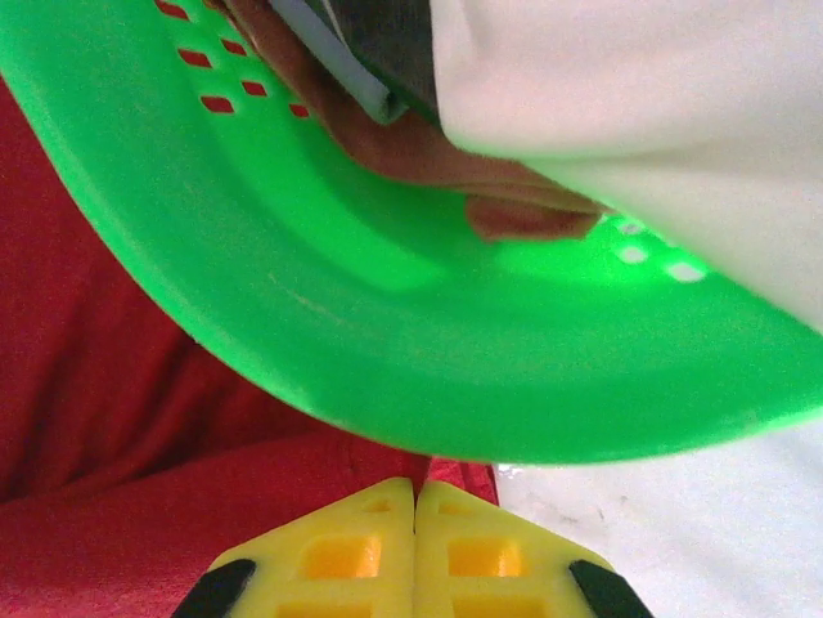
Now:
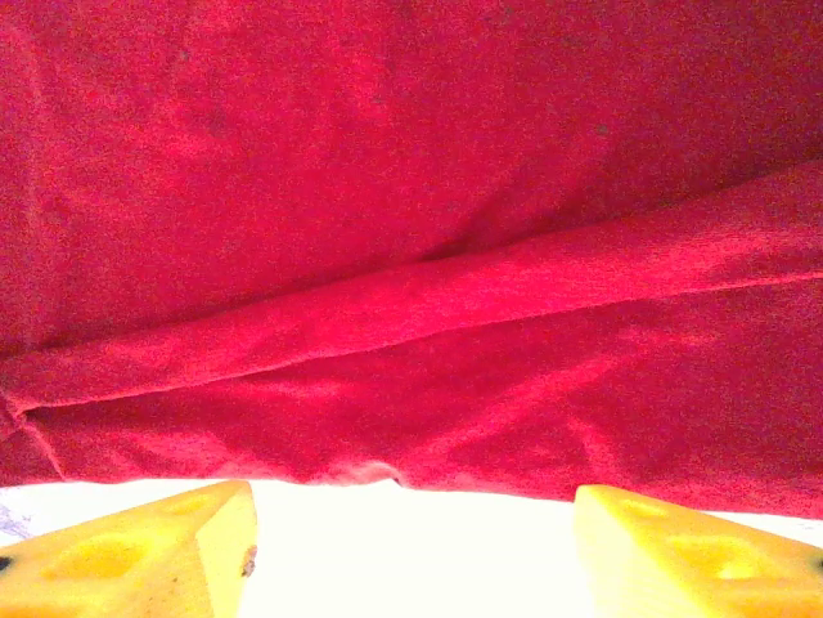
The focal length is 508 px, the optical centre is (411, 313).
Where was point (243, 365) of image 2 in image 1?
out of view
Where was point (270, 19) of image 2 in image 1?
out of view
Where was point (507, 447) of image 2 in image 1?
out of view
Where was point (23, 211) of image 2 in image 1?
out of view
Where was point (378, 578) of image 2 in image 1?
out of view
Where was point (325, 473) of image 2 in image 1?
out of view
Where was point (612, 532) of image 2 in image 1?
on the gripper
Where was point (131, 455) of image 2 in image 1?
out of view
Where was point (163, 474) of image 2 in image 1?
out of view
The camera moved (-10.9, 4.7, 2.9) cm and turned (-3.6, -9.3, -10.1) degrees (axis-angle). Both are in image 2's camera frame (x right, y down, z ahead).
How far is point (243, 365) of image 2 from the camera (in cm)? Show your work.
Same point in image 1: out of view, so can't triangulate
Depth ~ 22.0 cm
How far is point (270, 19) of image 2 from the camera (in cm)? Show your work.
Same point in image 1: out of view, so can't triangulate
Depth ~ 18.7 cm
